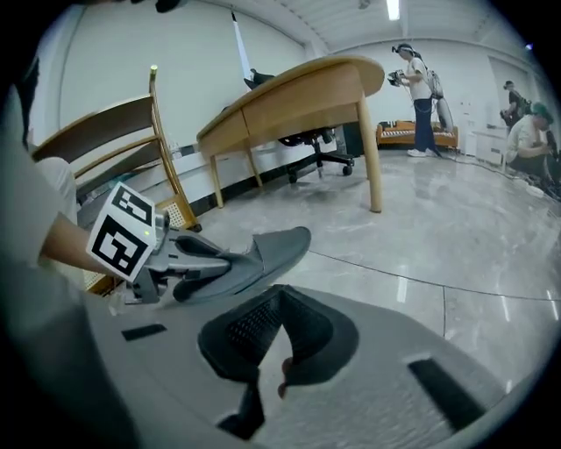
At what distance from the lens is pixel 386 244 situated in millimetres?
249

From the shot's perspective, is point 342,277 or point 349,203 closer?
point 342,277

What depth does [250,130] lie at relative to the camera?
0.436 m

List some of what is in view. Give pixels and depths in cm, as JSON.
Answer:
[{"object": "slipper", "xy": [267, 246], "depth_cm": 26.1}]

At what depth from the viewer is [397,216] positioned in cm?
31.9

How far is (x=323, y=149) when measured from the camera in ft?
6.092

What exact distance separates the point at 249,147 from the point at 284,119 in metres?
0.561

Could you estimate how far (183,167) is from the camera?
0.677m

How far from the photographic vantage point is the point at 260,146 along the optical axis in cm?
108.4

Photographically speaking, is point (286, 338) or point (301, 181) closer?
point (286, 338)

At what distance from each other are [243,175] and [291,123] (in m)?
0.703

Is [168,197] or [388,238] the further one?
[168,197]

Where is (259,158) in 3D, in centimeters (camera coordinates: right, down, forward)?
(-20.3, -56.8, 110.4)

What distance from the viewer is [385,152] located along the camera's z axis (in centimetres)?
189.1

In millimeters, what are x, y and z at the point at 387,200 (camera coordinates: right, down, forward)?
(388, -80, 410)

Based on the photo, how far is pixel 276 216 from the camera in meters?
0.509

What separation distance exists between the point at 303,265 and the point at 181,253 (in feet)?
0.718

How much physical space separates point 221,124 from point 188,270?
60.8 centimetres
